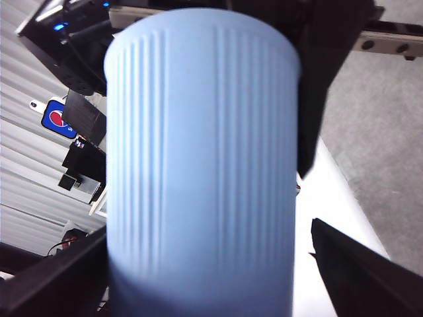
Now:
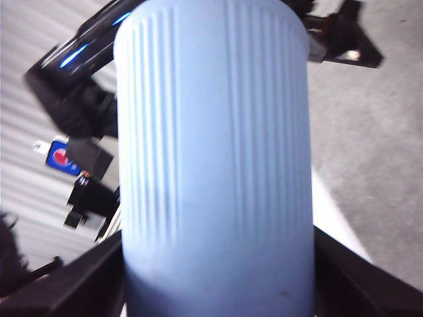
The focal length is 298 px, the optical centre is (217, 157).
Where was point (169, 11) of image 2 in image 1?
moved
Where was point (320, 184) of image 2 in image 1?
[336, 173]
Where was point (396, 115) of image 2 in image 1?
out of view
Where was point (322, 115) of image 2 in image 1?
[345, 98]
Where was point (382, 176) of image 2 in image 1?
[411, 171]
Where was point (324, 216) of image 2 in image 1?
[339, 207]
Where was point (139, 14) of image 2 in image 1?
moved
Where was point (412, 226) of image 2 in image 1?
out of view
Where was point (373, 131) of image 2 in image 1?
[404, 121]
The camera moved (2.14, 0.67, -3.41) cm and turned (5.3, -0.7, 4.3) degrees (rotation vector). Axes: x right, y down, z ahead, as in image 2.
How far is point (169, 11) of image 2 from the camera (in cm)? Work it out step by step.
In image 1: it moved, so can't triangulate
Depth: about 7.7 cm
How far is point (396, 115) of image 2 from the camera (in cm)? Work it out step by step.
In image 1: out of view, so can't triangulate
Depth: about 38.1 cm
